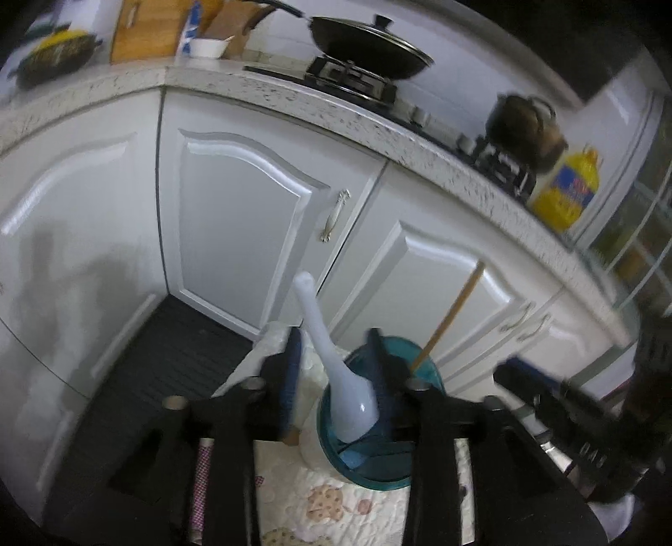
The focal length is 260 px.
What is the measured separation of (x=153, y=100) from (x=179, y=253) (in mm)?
404

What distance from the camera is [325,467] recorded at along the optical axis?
17.4 cm

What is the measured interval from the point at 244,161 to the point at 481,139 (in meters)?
0.558

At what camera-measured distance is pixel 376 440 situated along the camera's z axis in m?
0.189

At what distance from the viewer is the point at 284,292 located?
22.90 inches

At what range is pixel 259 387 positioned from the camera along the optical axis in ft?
0.267

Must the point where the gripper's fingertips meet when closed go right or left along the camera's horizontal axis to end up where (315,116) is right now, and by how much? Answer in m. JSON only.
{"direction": "left", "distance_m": 0.023}

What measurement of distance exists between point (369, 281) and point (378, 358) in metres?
0.402

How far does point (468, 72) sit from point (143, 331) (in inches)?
53.56

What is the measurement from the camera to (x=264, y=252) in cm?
52.2

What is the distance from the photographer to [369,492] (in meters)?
0.219

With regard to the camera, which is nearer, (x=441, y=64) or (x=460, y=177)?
(x=460, y=177)

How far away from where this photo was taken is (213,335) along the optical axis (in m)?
0.760

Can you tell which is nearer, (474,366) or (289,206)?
(289,206)

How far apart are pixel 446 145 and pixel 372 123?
150mm

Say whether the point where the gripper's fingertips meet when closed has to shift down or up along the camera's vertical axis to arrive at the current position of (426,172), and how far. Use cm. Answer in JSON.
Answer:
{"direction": "up", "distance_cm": 17.5}

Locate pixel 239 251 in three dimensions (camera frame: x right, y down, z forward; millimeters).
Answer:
(-205, -50, 541)

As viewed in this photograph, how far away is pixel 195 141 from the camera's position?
390 mm

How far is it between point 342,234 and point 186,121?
37.0 centimetres

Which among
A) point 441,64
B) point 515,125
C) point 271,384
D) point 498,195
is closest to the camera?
point 271,384

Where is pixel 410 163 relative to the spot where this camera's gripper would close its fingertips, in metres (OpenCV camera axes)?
(0.106, -0.186, 0.188)

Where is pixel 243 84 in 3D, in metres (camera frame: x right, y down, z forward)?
(-0.132, -0.281, 0.289)

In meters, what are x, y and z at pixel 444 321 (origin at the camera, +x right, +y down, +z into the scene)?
(0.092, 0.038, 0.195)

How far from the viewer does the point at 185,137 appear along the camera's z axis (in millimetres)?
387

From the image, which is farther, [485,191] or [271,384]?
[485,191]

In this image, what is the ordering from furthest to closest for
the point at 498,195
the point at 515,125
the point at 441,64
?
the point at 441,64
the point at 515,125
the point at 498,195

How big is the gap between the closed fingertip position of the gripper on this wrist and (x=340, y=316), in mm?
460
